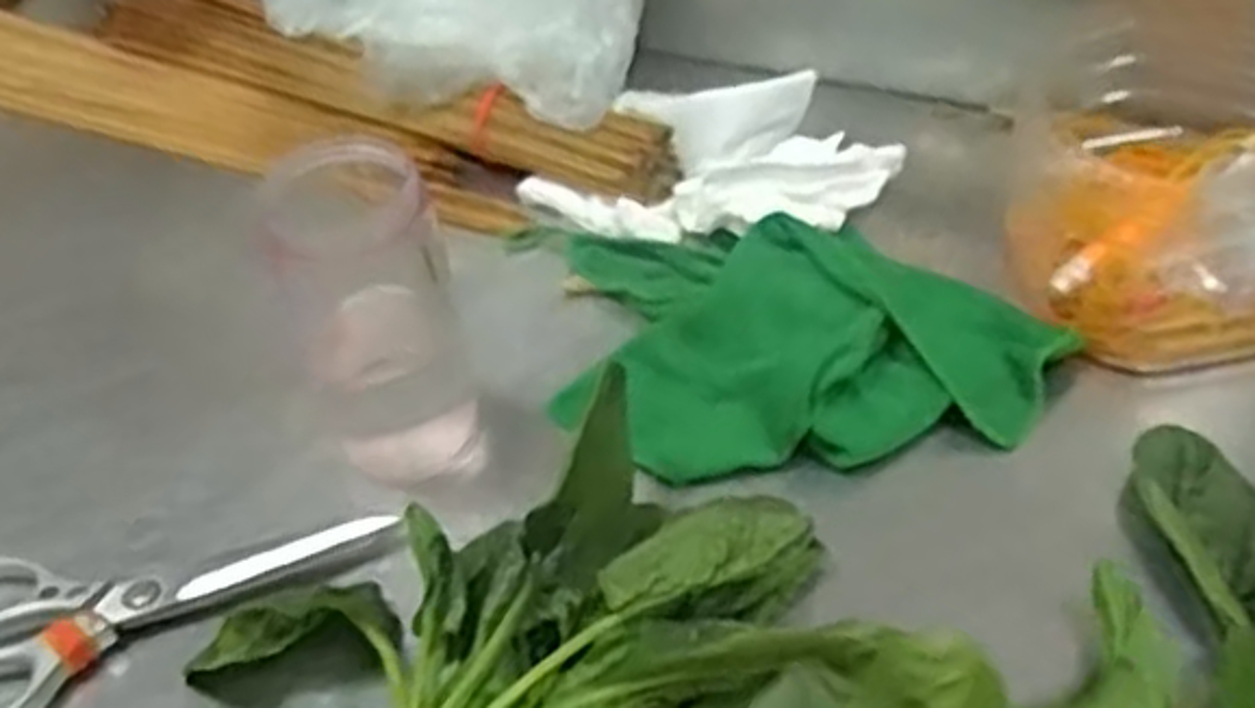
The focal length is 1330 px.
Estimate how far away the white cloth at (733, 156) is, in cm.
67.8
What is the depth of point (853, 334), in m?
0.575
